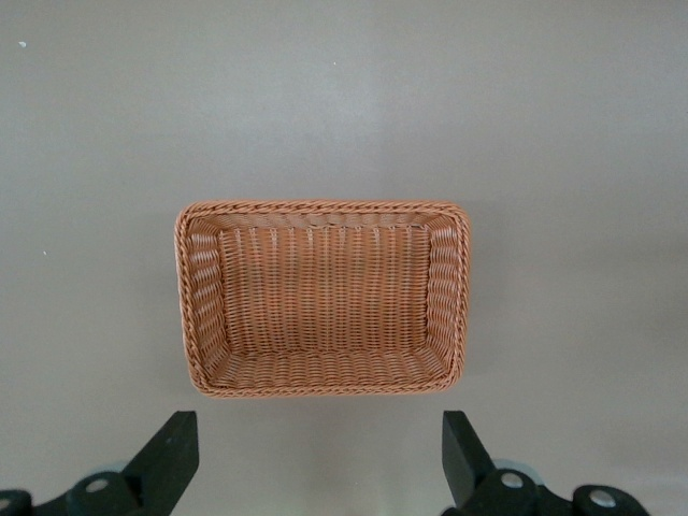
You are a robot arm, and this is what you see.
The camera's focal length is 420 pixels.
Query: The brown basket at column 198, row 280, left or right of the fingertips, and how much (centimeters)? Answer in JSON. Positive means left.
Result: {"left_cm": 17.0}
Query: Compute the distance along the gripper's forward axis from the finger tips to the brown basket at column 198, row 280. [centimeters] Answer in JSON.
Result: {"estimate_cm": 33.8}
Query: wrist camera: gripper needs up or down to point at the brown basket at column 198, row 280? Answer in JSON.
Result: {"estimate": "up"}
